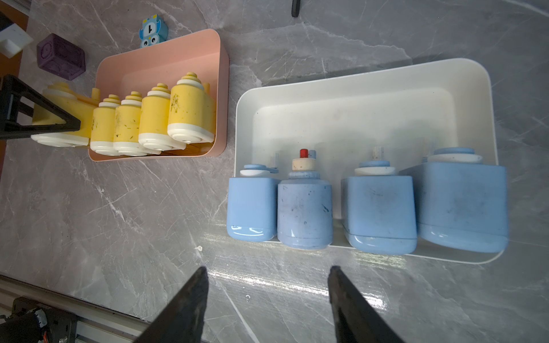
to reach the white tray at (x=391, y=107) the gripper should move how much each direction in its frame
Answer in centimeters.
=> Right by 15.4 centimetres / up by 4.2 centimetres / forward by 18.8 centimetres.
